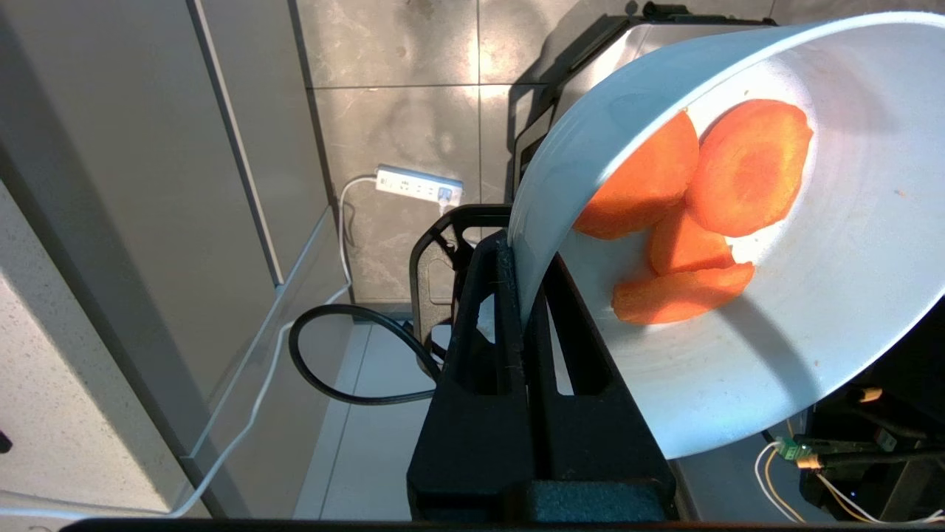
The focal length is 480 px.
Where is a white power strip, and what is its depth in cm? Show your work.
Position in the image: (401, 182)
Edges: (376, 176), (461, 196)
Size in the image = sqrt((461 - 376)^2 + (196 - 176)^2) = 87 px
Real size: about 20.9 cm
Depth = focal length * real size / size in the image = 480 * 20.9 / 87 = 115.3 cm
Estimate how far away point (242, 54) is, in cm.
70.4
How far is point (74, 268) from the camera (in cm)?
40.3
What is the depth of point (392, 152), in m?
1.142
